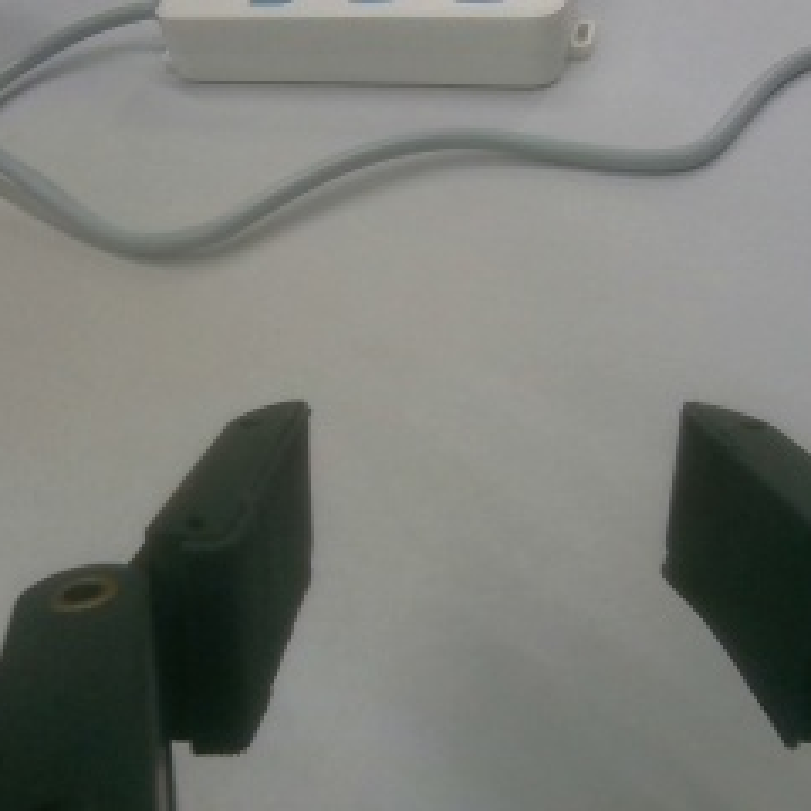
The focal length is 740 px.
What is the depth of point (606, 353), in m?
0.201
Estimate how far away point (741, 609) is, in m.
0.081
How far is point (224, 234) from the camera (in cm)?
24.4
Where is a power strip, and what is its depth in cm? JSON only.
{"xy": [491, 42], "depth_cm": 27.2}
